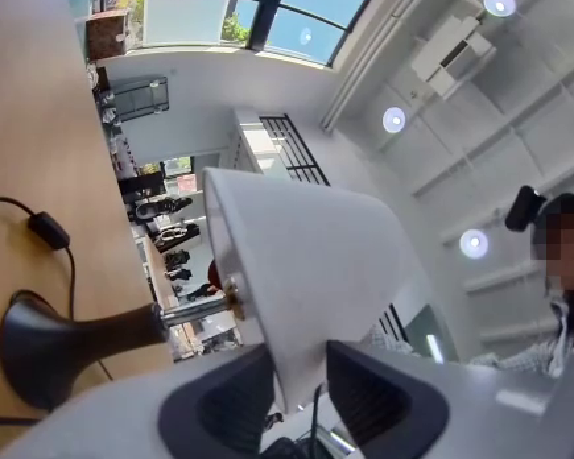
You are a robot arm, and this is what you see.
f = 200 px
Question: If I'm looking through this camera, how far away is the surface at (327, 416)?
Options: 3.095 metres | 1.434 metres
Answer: 1.434 metres

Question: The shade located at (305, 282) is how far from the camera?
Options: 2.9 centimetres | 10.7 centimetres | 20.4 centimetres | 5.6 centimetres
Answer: 10.7 centimetres

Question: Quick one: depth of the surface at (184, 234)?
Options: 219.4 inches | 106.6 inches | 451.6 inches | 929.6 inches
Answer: 219.4 inches

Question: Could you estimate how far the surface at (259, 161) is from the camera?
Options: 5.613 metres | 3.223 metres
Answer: 3.223 metres

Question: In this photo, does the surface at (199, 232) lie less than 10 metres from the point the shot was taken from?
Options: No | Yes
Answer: Yes

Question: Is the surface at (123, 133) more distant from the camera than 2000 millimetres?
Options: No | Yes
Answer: Yes

